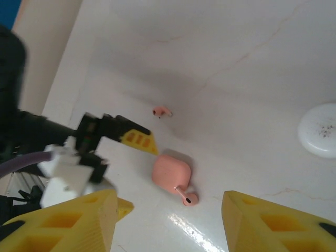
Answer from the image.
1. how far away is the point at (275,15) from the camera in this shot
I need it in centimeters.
~24.9 cm
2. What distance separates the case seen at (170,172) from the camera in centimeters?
~27.2 cm
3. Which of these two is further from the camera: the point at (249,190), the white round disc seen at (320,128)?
the point at (249,190)
